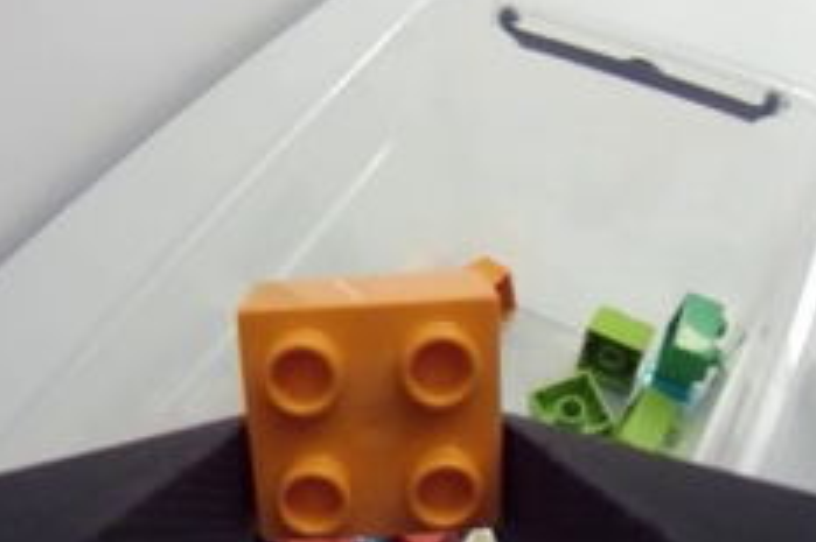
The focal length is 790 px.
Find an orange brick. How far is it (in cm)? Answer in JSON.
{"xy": [376, 393], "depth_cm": 10.0}
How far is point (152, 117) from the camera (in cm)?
57.4
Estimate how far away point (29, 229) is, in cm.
52.5
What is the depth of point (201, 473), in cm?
8.1
